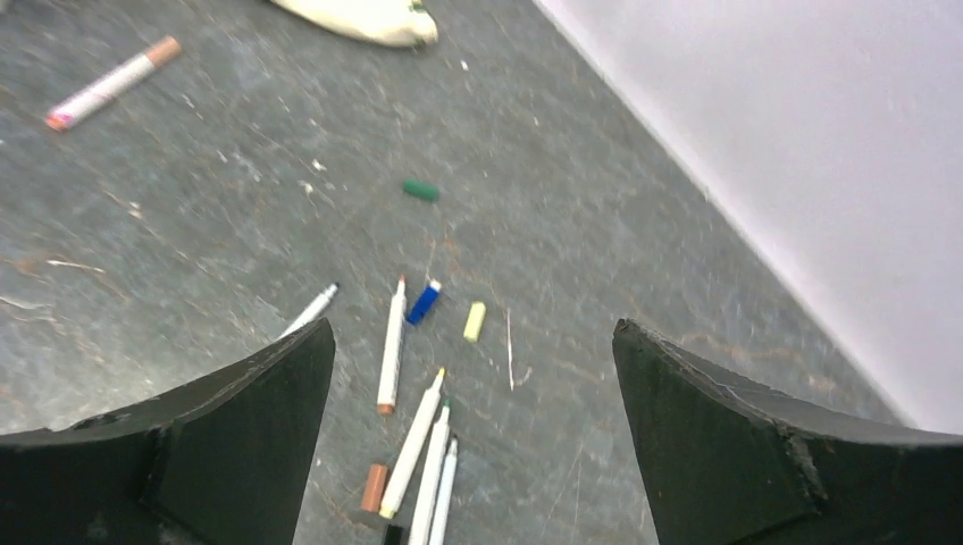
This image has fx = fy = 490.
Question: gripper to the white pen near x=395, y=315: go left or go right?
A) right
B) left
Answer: B

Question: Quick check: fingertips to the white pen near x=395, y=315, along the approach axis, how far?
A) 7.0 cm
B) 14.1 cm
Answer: B

